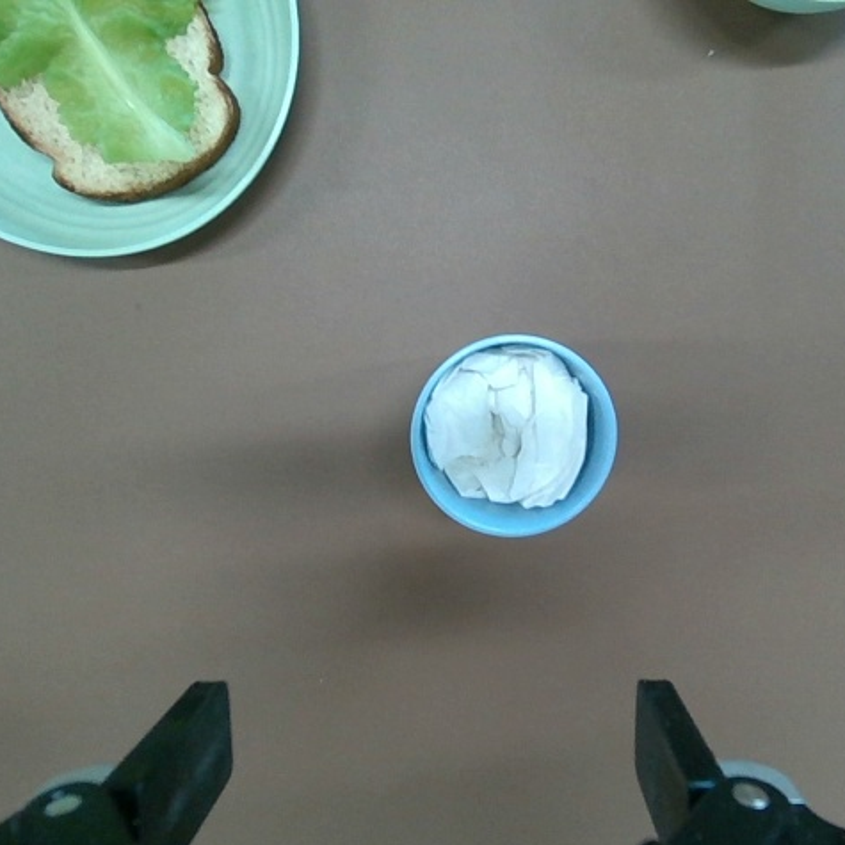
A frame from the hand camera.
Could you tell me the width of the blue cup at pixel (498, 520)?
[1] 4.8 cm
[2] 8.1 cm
[2]
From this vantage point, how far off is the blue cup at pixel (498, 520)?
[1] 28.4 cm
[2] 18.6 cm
[1]
